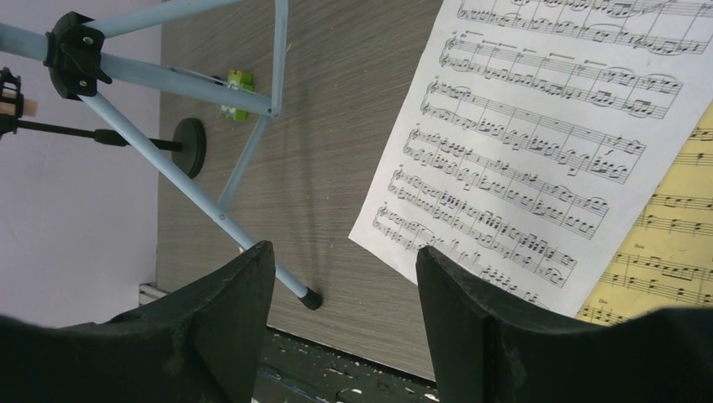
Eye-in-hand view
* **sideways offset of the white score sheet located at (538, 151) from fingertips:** 14 cm to the right
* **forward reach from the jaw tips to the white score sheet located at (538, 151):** 13 cm
